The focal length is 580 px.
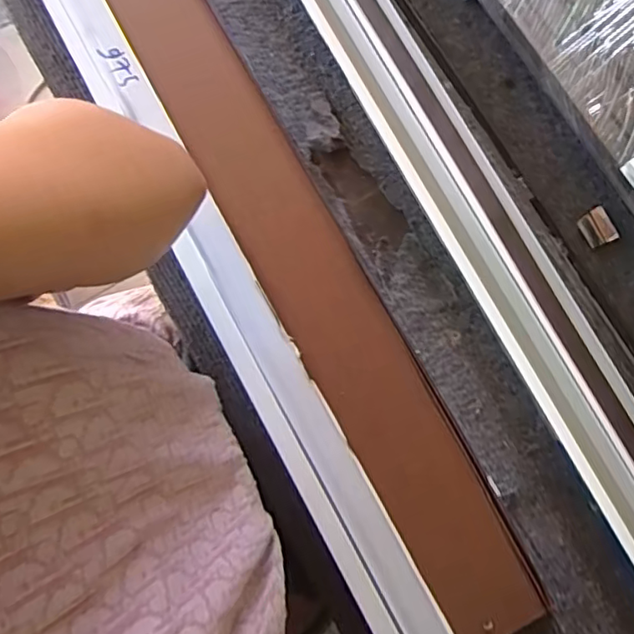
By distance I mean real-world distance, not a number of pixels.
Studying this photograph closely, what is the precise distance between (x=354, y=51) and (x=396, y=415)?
0.831 ft

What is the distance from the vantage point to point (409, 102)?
1.242ft

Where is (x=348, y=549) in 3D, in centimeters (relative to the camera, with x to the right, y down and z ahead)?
(2.4, 14.3, 39.3)

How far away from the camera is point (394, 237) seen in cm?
38.8

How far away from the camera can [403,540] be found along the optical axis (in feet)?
1.245

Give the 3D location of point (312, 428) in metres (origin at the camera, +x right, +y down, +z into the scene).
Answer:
(0.001, 0.067, 0.383)

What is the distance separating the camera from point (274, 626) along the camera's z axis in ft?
1.037

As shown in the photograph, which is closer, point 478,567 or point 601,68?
point 601,68

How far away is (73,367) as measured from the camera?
9.79 inches

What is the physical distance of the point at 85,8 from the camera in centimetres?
41.4

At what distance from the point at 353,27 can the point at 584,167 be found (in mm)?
190

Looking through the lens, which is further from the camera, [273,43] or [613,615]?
[273,43]

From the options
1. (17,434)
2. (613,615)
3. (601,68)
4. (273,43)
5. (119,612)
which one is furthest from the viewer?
(273,43)

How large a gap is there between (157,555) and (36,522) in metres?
0.058

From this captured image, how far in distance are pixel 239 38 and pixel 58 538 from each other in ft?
1.105

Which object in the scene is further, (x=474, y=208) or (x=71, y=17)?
(x=71, y=17)

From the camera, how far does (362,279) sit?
0.381 m

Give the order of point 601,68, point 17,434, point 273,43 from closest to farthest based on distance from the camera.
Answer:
point 17,434, point 601,68, point 273,43

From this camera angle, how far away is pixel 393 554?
38.2 cm

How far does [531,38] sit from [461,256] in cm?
14.7

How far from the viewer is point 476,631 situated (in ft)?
1.205

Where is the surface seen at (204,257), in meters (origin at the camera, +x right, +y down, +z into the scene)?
(-0.073, -0.043, 0.396)

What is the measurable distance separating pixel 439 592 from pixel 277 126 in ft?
1.032
